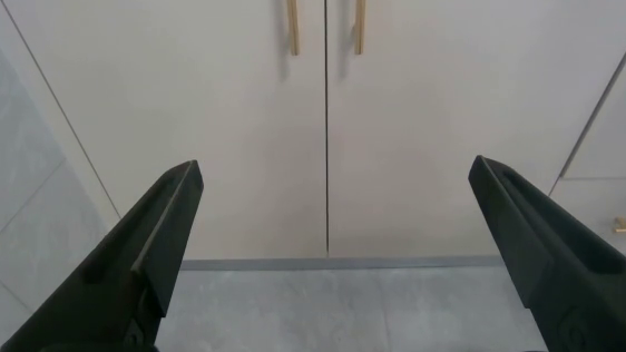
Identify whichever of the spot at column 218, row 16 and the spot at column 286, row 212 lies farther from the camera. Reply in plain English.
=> From the camera's viewpoint, the farther of the spot at column 218, row 16 and the spot at column 286, row 212 is the spot at column 286, row 212.
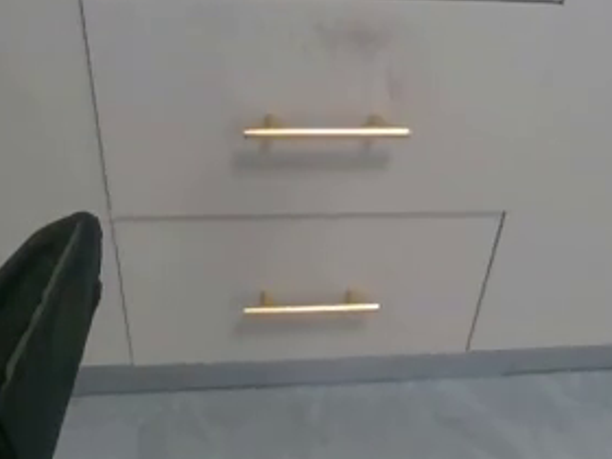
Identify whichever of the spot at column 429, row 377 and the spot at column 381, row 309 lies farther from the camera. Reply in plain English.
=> From the camera's viewpoint, the farther of the spot at column 429, row 377 and the spot at column 381, row 309 is the spot at column 429, row 377.
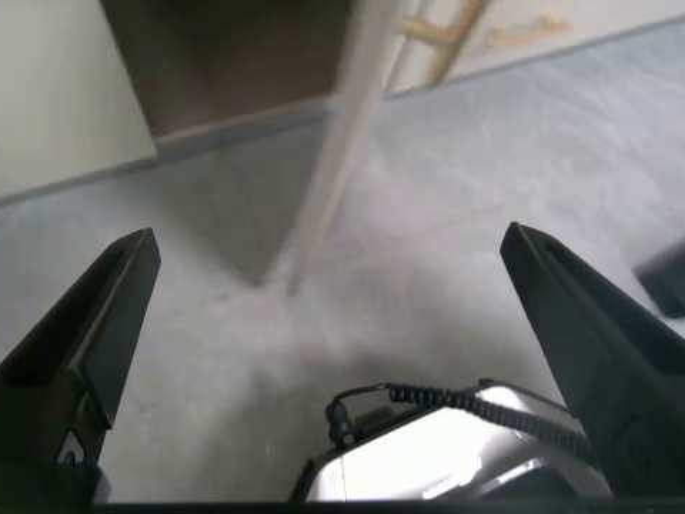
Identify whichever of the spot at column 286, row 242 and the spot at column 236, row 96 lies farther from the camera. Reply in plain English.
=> From the camera's viewpoint, the farther of the spot at column 286, row 242 and the spot at column 236, row 96 is the spot at column 286, row 242.
